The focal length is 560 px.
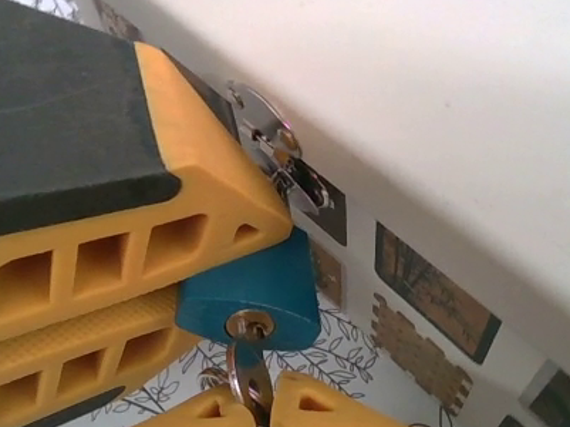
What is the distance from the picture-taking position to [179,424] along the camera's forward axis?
0.076 meters

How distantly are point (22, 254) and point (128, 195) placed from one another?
14 mm

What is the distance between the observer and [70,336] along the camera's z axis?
8.6 cm

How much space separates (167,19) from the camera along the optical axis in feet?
0.346

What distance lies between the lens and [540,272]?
6.9 centimetres

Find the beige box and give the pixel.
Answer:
(488, 67)

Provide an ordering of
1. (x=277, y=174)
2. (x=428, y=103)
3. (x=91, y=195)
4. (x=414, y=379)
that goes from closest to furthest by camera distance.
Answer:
(x=91, y=195)
(x=428, y=103)
(x=277, y=174)
(x=414, y=379)

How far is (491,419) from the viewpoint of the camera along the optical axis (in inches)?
4.76

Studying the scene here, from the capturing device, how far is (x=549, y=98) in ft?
0.269

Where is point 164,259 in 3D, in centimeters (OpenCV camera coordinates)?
(-1.9, 0.7, 8.6)

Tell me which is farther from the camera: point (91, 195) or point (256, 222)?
point (256, 222)

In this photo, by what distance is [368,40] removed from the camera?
0.092 metres

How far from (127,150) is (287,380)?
0.045 m

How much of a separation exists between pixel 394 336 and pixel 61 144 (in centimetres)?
9.7

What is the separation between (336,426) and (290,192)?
50 millimetres

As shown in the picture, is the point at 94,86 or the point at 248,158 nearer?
the point at 94,86

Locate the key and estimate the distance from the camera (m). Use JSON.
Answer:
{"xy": [248, 362], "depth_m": 0.093}

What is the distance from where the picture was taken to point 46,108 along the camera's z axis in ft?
0.225

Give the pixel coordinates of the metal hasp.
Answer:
[283,157]

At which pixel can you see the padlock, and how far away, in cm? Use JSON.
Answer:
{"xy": [243, 285], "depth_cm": 9.5}

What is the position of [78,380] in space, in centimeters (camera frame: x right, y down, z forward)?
(-3.6, 2.9, 9.6)
